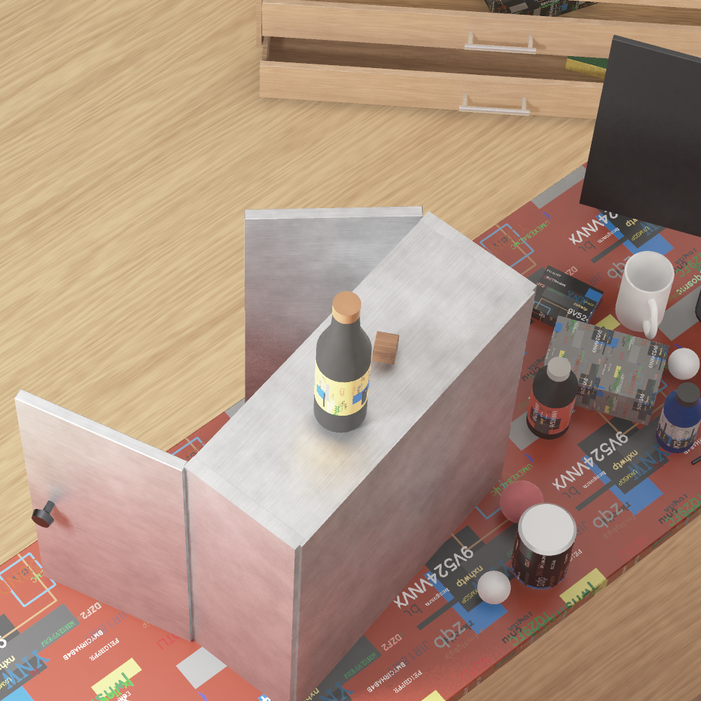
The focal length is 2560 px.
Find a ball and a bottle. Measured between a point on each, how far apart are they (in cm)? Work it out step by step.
Ball: at (493, 587), depth ≈ 325.8 cm
Bottle: at (552, 399), depth ≈ 332.4 cm
Gap across the image ≈ 25.1 cm
Depth gap = 332.4 − 325.8 = 6.6 cm
Total distance = √(gap across the image² + depth gap²) = √(25.1² + 6.6²) = 26.0 cm
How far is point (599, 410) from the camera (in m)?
3.432
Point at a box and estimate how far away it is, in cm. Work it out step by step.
Pixel: (564, 298)
Opposite edges: (552, 327), (576, 278)
Apparent span = √((576 − 552)² + (327 − 278)²) = 55 px
Actual span ≈ 7.7 cm
Distance from the camera = focal length × actual span / apparent span = 2560 × 7.7 / 55 = 358.4 cm
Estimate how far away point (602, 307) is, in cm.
351.9
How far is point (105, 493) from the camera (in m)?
2.982
